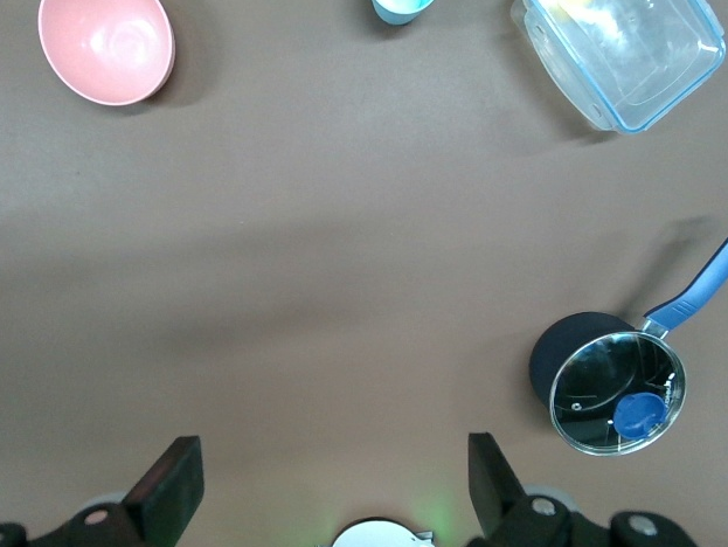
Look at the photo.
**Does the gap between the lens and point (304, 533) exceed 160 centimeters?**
no

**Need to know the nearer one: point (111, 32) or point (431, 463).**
point (111, 32)

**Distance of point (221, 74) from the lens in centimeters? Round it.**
53

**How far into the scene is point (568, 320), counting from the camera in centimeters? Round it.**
60

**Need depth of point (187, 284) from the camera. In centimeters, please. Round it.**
60

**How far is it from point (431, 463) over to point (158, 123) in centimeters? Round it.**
60

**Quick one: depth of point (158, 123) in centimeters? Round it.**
55

